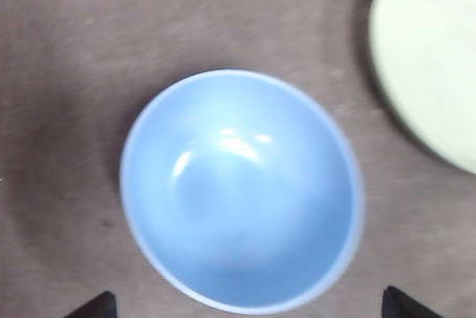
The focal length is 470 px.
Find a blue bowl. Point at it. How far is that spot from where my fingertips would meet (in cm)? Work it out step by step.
Where the fingertips would meet: pixel (254, 302), depth ≈ 12.3 cm
Blue bowl: pixel (241, 190), depth ≈ 30.5 cm
Ahead = object depth - fingertip depth = 30.5 - 12.3 = 18.2 cm
Right of the fingertips ≈ -0.7 cm
Down from the fingertips ≈ -2.8 cm
Straight-line distance = sqrt(ahead^2 + right^2 + down^2) = sqrt(18.2^2 + (-0.7)^2 + (-2.8)^2) = 18.4 cm
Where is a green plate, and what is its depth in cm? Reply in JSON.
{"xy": [472, 57], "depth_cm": 40.4}
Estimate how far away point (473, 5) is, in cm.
41.7
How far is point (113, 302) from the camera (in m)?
0.122
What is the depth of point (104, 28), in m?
0.314
